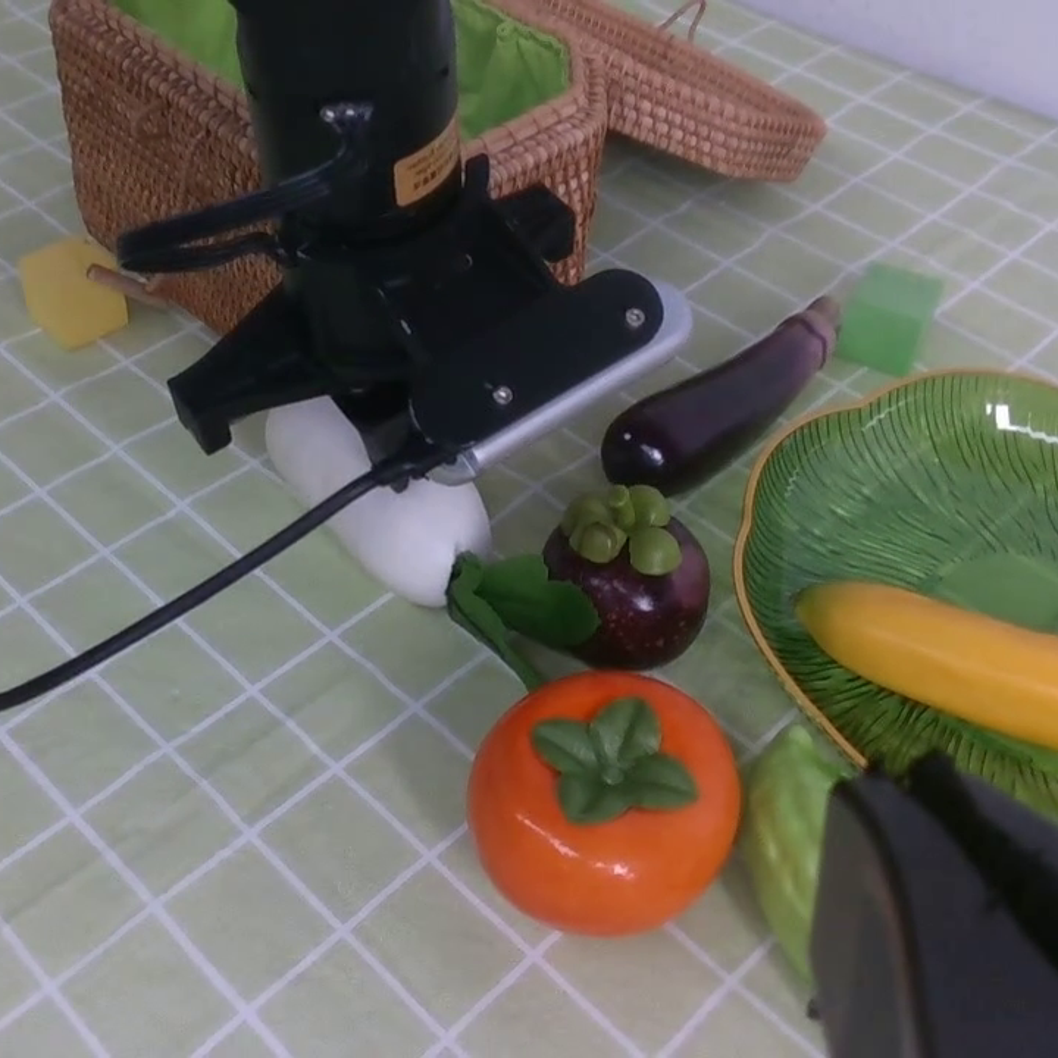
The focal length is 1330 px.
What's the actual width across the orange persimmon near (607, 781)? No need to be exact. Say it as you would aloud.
eighty-four millimetres

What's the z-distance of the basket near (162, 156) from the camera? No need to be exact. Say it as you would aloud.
five hundred eighty millimetres

